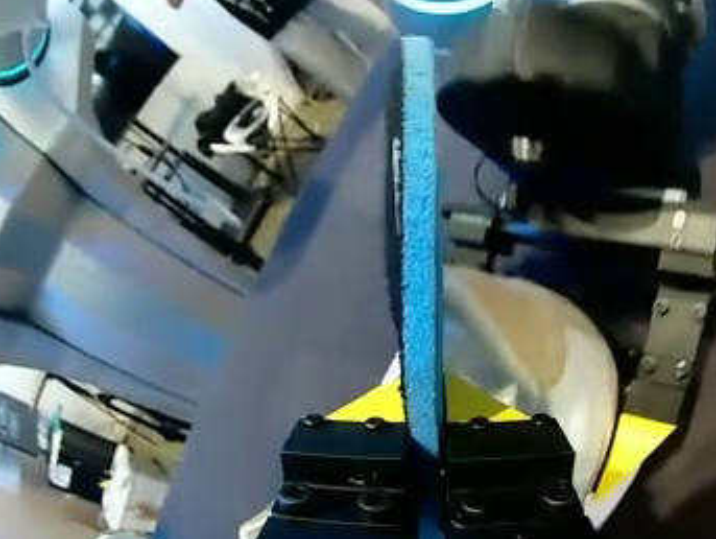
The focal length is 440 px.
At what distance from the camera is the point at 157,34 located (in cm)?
227.7

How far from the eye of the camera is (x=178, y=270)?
73.4cm

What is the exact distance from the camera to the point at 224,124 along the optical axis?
2.203 meters

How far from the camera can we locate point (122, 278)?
0.633m

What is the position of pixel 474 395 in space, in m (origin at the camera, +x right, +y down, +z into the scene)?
(0.028, 0.032, 0.104)

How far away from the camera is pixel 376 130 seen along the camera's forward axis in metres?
0.443

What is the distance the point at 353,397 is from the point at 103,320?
533 mm

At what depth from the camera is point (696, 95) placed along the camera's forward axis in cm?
19.4

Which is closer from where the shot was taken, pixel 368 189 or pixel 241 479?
pixel 241 479

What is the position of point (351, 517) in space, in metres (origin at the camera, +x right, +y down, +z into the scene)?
(-0.003, 0.046, 0.073)

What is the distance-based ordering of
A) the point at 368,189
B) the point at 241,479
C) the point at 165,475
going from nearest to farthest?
the point at 241,479 → the point at 368,189 → the point at 165,475

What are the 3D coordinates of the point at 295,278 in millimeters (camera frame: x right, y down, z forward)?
(-59, 9, 414)

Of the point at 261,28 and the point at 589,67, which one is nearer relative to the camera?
the point at 589,67

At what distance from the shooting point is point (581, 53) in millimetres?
95

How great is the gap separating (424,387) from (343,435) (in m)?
0.021

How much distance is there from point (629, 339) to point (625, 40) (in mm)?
139

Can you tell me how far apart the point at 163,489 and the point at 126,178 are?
1.894m

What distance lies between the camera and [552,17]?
0.098m

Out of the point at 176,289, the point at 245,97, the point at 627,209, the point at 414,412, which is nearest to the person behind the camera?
the point at 414,412

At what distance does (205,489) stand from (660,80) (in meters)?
0.443

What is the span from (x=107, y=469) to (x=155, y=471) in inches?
14.03

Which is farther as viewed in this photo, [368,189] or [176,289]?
[176,289]

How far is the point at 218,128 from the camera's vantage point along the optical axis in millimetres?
2204
